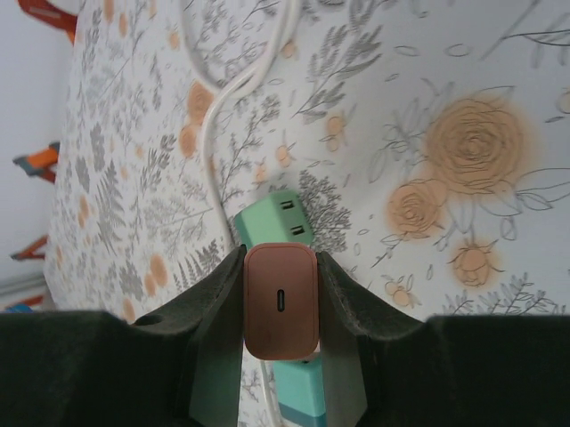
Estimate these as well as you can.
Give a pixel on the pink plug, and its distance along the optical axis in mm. (282, 303), 120 millimeters
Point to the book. Not visible
